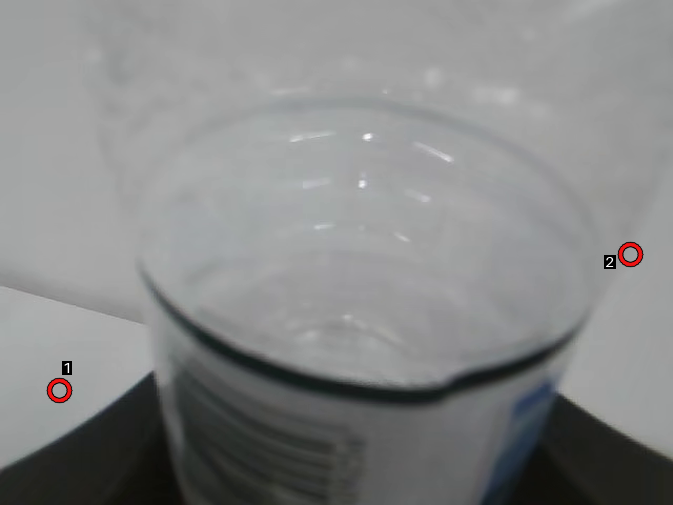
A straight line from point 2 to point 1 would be 41.3 cm long.
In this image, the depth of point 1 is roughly 38.2 cm.
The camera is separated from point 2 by 34.6 cm.
